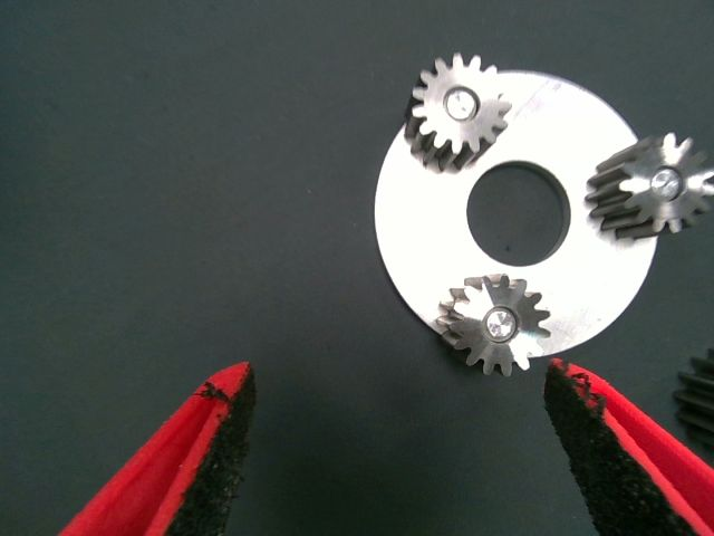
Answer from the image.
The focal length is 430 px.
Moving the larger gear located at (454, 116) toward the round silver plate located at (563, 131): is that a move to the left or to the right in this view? right
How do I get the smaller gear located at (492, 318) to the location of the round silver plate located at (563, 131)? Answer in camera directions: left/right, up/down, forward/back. 4.3 cm to the right, then 8.4 cm up, then 3.0 cm forward
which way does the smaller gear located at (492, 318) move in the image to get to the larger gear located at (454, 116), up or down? up
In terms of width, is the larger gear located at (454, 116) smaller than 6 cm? yes
